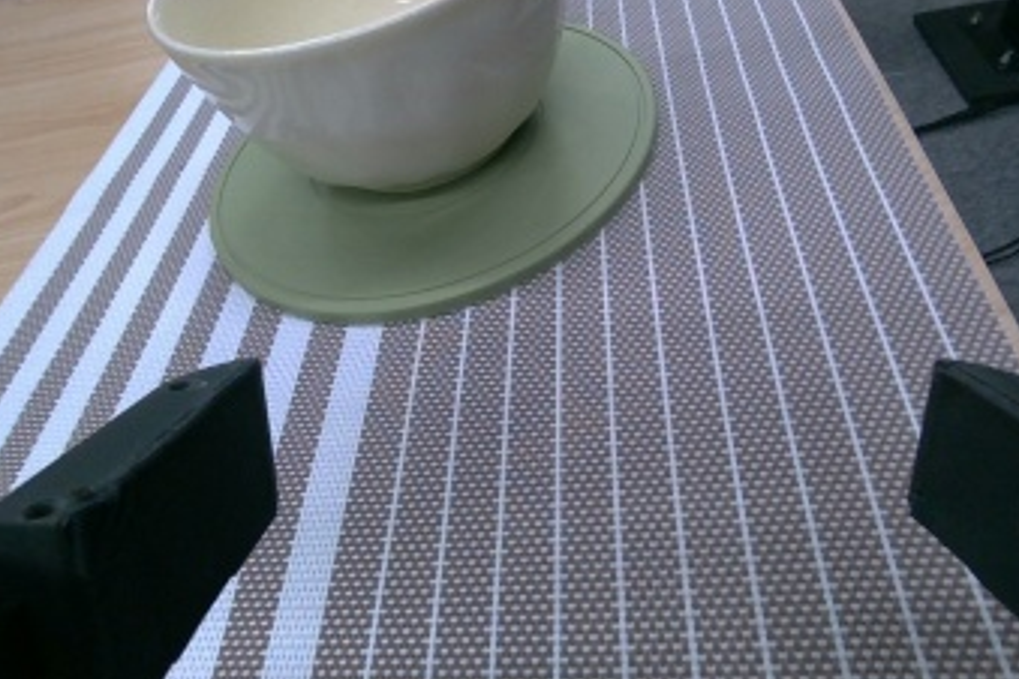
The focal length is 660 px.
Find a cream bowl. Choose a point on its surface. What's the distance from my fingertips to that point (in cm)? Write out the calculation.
Where the fingertips would meet: pixel (588, 377), depth ≈ 11.2 cm
Cream bowl: pixel (377, 76), depth ≈ 15.4 cm
Ahead = object depth - fingertip depth = 15.4 - 11.2 = 4.2 cm
Right of the fingertips ≈ -4.6 cm
Down from the fingertips ≈ -6.8 cm
Distance = √(ahead² + right² + down²) = √(4.2² + (-4.6)² + (-6.8)²) = 9.2 cm
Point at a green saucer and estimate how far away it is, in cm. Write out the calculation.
Pixel: (353, 256)
Edges: (226, 269), (654, 118)
Apparent span = √((654 - 226)² + (269 - 118)²) = 454 px
Actual span ≈ 14.7 cm
Distance = focal length · actual span / apparent span = 660 · 14.7 / 454 = 21.4 cm
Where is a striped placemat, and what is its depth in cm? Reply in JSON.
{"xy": [593, 461], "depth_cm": 14.9}
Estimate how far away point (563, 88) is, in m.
0.233
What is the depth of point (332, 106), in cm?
16.0
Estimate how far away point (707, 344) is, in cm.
16.1
